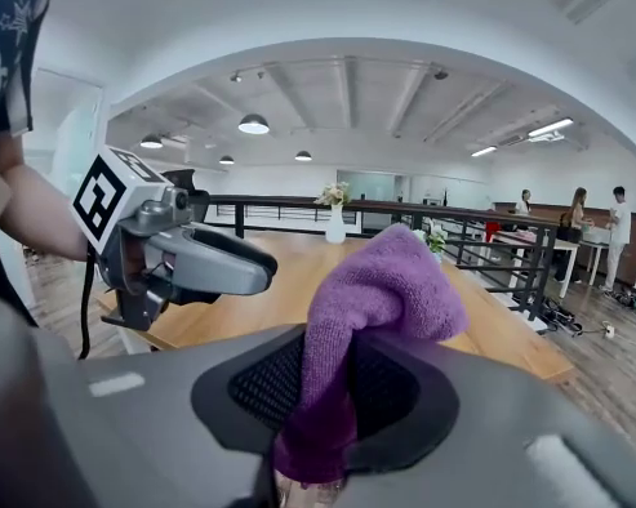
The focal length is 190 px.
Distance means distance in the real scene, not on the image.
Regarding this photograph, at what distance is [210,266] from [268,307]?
12.41 inches

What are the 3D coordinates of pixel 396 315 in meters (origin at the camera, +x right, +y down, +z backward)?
(0.041, 0.033, -0.096)

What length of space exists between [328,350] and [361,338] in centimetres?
1.7

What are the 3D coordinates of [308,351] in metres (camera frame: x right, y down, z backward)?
(-0.005, 0.049, -0.095)

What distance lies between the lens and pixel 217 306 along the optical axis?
40.3 centimetres

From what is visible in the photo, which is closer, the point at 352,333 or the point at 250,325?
the point at 352,333

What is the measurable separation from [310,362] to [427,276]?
7.5cm

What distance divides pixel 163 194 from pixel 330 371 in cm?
20.5

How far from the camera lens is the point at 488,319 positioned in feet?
1.142

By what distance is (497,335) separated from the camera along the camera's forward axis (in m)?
0.294

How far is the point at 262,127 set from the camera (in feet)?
8.927

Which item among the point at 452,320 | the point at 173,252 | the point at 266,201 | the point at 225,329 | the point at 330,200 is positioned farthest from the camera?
the point at 266,201

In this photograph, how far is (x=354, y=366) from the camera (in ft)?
0.315

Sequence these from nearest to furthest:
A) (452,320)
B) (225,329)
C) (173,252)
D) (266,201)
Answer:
(452,320)
(173,252)
(225,329)
(266,201)

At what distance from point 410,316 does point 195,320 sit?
0.397m

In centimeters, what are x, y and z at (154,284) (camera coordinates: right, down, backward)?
(-14.2, 3.0, -14.4)

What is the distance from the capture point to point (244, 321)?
365mm

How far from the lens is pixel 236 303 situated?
0.423 m

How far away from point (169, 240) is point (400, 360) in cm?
16.2

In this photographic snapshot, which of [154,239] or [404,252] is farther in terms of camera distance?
[154,239]

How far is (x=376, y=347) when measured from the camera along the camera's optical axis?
0.081 metres

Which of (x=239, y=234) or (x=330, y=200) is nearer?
(x=330, y=200)

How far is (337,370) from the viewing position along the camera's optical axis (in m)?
0.095
